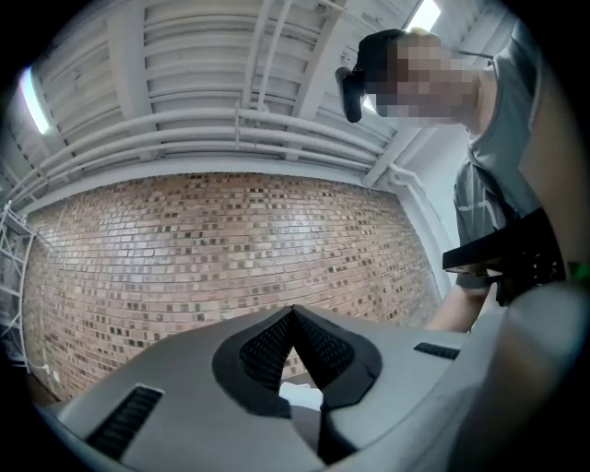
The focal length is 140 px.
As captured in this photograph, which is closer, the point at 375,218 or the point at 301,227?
the point at 301,227

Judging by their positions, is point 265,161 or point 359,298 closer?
point 359,298

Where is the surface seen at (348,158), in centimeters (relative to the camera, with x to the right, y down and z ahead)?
(71.3, -100.1, 165.6)

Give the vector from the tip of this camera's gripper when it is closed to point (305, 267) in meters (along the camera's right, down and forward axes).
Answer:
(0.069, 0.206, 0.910)

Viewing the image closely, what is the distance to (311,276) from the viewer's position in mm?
1002

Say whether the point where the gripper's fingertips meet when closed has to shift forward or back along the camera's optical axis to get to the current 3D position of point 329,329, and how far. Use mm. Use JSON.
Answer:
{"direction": "back", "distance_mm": 41}

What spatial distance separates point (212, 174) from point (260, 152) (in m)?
0.649

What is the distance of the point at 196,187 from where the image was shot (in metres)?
1.051

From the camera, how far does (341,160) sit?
1568 mm

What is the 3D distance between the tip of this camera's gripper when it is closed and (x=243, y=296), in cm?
84.3

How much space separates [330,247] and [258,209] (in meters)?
0.690

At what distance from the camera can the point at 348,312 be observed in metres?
0.945

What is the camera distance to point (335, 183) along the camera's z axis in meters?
1.642

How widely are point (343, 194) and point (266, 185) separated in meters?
0.909

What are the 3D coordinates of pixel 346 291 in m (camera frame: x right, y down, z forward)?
(0.403, 0.466, 1.020)

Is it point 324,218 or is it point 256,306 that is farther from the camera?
point 324,218

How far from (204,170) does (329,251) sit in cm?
141.3

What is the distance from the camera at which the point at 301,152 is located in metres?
1.370

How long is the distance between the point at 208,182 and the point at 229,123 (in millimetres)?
694

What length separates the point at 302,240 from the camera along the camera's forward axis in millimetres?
1125

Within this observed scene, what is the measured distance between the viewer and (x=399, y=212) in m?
1.893

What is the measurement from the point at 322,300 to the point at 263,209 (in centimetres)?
85.1

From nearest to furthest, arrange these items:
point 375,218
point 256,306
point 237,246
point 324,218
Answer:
point 256,306 → point 237,246 → point 324,218 → point 375,218

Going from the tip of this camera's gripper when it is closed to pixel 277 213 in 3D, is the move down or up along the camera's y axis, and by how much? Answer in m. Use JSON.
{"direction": "up", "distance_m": 0.222}

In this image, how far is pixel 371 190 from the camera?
189.9 cm

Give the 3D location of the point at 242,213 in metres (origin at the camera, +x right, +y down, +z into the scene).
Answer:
(-0.420, -0.159, 1.071)

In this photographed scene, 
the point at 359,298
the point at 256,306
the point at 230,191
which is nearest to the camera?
the point at 256,306
